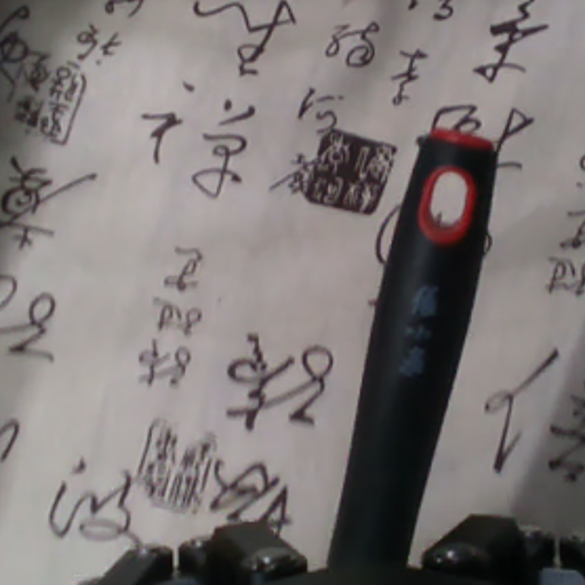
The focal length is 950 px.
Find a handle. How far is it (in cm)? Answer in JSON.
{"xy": [428, 289], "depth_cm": 24.7}
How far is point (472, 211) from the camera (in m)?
0.245
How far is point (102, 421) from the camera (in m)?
0.375
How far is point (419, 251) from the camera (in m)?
0.247
